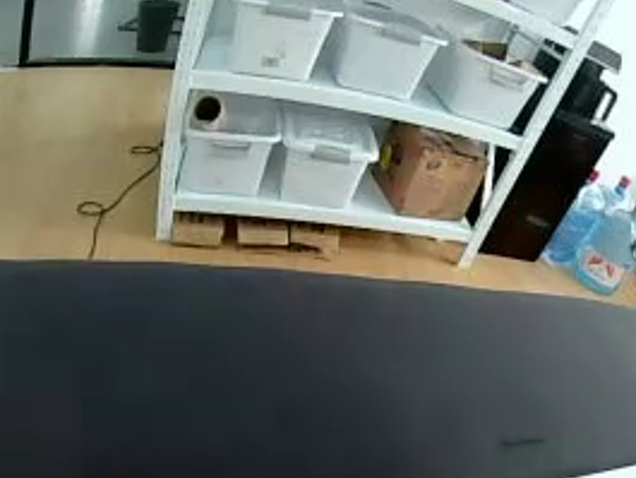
| point (260, 183) z distance from camera | 5 feet |
| d(point (507, 344), point (260, 183)) | 4 feet |
| point (610, 174) observed depth | 7 feet |
| dist point (56, 174) to point (610, 174) | 8 feet |
| Euclidean point (102, 145)–point (241, 349) | 6 feet |
| point (102, 145) depth (from camera) | 6 feet |
